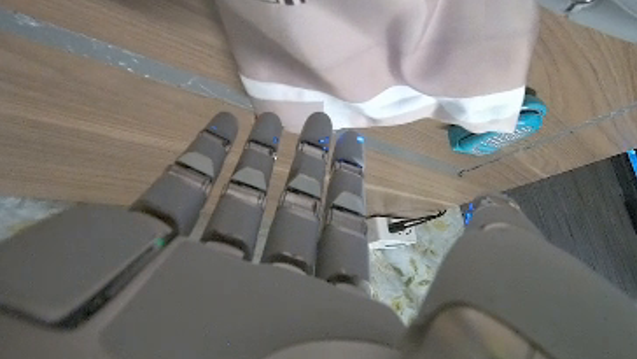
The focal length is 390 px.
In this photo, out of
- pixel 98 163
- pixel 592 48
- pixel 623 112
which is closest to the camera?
pixel 592 48

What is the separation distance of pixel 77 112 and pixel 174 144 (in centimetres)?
8.1

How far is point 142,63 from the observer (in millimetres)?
245

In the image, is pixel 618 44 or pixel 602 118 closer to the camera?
pixel 618 44

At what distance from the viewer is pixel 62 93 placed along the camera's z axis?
261 mm

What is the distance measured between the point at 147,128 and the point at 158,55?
0.094 m

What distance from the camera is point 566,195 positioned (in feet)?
5.685

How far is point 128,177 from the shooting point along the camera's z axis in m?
0.402

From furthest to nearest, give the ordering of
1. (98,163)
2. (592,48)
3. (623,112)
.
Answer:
(623,112) > (98,163) > (592,48)

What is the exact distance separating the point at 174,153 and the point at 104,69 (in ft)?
0.420

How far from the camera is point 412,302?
0.835 metres

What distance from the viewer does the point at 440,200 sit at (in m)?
0.720

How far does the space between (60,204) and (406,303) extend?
64.9cm

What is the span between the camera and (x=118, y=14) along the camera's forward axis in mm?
207

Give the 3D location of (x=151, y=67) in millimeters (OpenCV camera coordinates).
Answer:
(-107, -67, 250)

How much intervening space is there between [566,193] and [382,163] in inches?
63.88

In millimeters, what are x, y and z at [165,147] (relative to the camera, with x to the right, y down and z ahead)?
(-139, -27, 354)

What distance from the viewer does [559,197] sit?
5.720ft

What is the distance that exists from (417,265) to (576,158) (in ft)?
1.295

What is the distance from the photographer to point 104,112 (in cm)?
28.9

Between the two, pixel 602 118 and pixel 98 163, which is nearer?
pixel 98 163

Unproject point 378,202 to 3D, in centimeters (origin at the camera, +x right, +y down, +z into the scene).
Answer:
(10.3, 3.5, 65.8)

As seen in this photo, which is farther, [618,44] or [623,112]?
[623,112]
